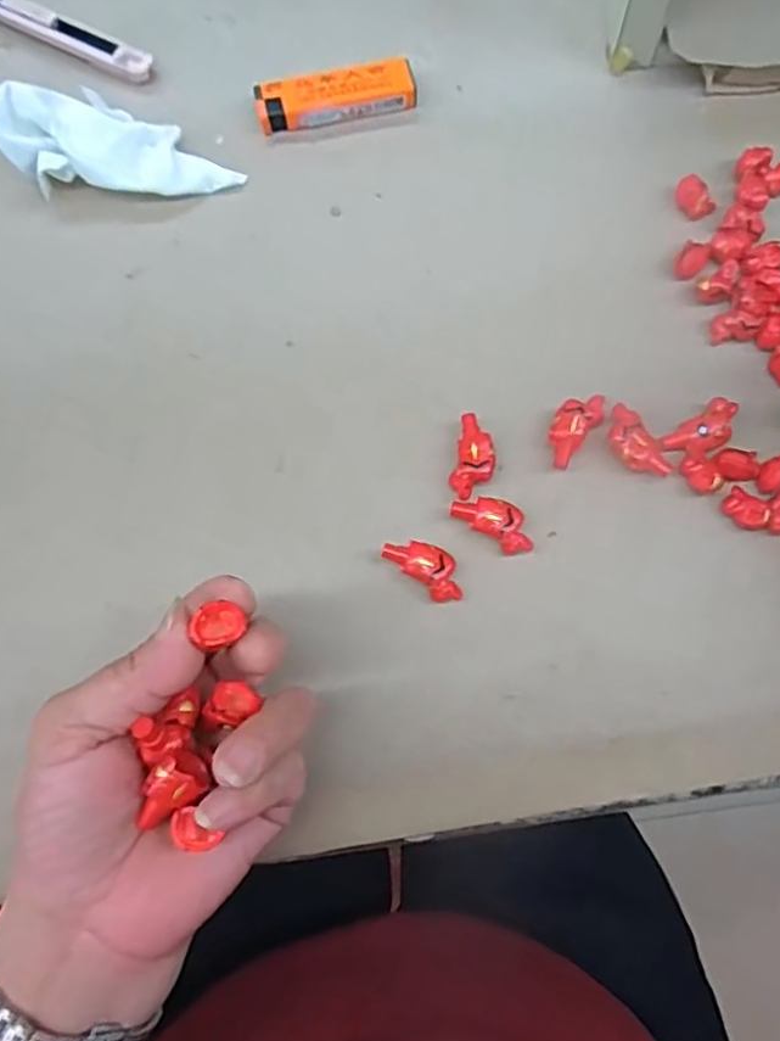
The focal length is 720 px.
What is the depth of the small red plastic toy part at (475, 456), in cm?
32.2
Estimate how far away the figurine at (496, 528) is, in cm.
31.7
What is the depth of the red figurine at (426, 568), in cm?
31.1
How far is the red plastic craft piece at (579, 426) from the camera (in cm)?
32.7
